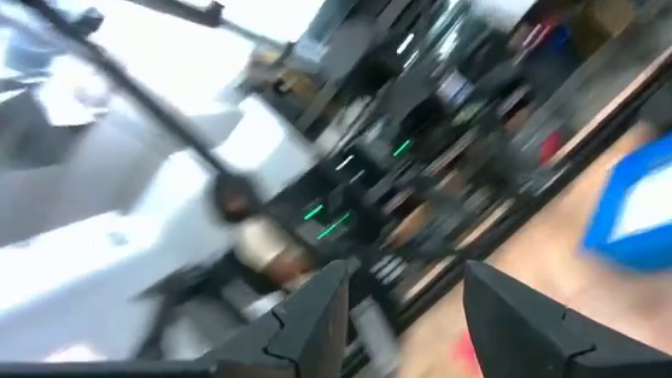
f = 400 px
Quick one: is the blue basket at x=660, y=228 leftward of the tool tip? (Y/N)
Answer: N.
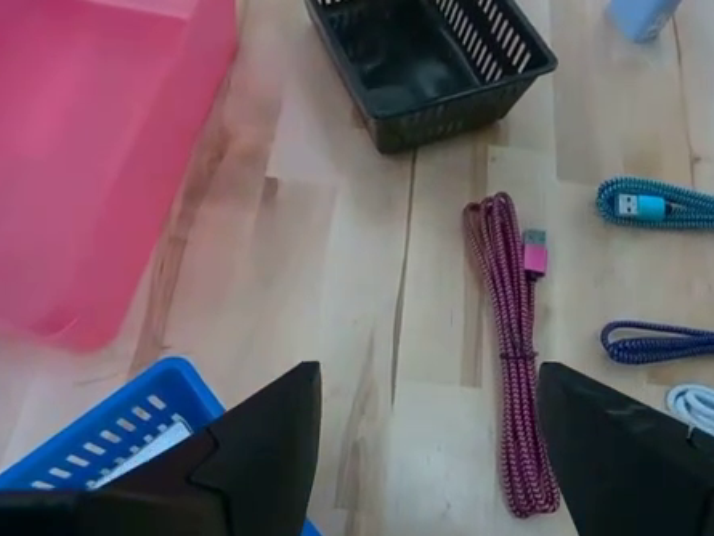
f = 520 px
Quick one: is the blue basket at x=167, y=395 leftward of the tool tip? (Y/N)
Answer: Y.
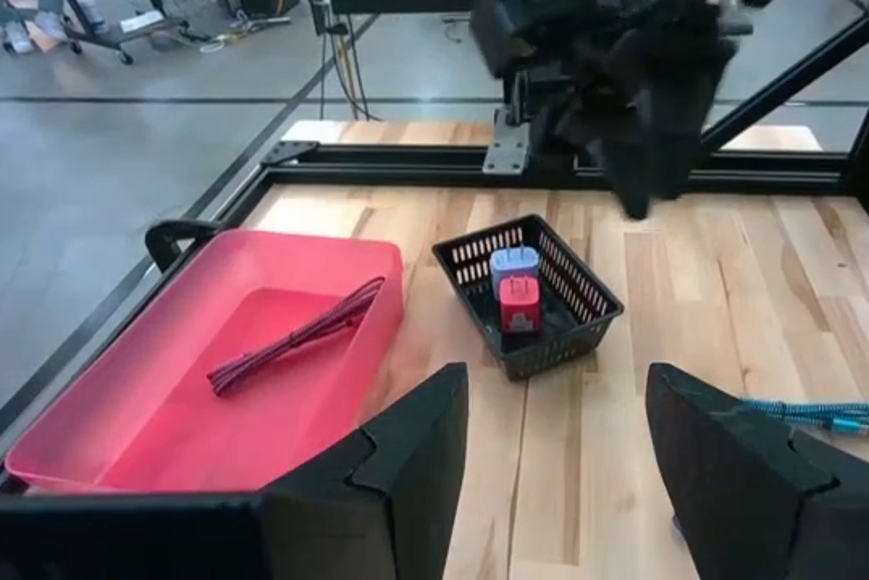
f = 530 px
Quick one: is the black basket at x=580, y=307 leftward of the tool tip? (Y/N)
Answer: N.
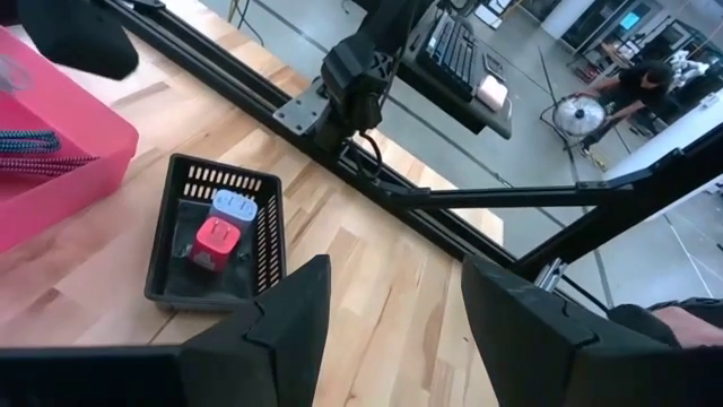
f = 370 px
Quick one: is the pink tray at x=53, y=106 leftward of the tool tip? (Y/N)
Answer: Y.
